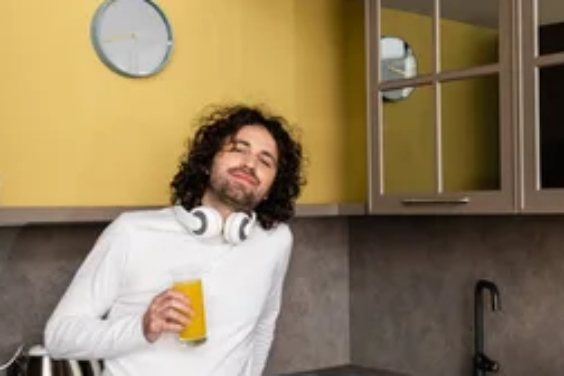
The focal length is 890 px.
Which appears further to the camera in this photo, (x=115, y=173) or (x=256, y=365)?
(x=115, y=173)

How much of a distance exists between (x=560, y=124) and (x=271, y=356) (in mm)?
1464

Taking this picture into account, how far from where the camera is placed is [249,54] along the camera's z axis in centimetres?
281

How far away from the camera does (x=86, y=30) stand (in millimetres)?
2490

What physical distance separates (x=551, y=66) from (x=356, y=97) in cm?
101

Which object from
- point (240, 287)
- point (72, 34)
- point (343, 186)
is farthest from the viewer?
point (343, 186)

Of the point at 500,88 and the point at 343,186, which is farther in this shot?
the point at 343,186

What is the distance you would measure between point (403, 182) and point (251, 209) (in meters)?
0.63

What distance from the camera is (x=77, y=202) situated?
2461mm

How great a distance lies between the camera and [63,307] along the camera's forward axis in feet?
6.32

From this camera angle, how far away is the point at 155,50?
103 inches

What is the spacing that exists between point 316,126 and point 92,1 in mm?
812

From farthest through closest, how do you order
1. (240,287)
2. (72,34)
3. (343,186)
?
(343,186)
(72,34)
(240,287)

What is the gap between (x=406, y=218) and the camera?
308 cm

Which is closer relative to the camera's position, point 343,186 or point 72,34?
point 72,34

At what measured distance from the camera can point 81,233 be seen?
274cm

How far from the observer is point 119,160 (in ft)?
8.35

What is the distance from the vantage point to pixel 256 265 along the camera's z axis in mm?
2057

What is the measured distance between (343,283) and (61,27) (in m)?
1.41

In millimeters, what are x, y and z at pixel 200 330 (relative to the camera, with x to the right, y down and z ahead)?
(-155, 277, 1758)

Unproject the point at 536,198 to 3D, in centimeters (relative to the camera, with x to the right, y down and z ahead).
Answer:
(62, 2, 212)

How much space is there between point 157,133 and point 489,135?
0.95 metres

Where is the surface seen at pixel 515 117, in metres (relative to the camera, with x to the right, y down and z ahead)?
(0.58, -0.17, 2.16)
